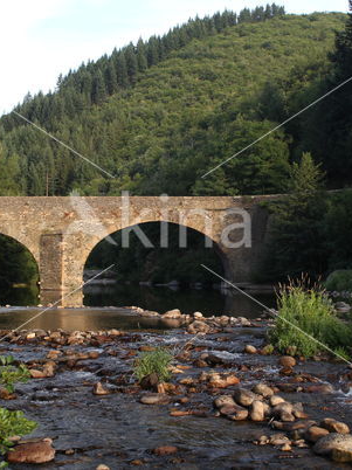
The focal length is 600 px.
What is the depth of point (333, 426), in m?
5.57
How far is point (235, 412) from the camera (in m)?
6.19
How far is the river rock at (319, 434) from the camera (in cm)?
539.1
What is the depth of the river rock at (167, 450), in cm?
523.4
